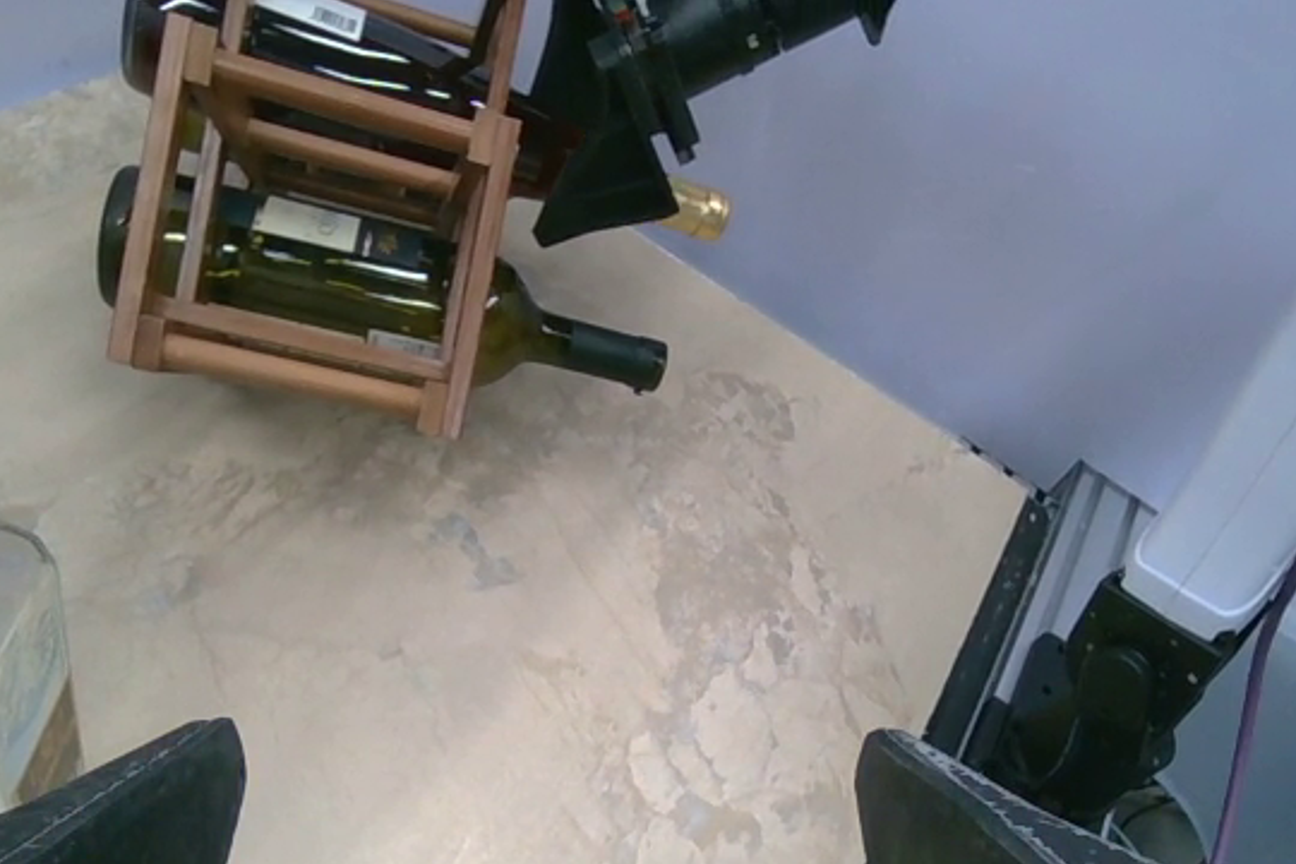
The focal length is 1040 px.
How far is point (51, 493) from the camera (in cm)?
51.1
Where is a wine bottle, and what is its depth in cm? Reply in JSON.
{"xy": [313, 265], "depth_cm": 50.6}
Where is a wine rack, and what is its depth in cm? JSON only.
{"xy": [178, 332], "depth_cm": 39.0}
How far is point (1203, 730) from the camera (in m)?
0.661
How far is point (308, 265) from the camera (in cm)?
50.6
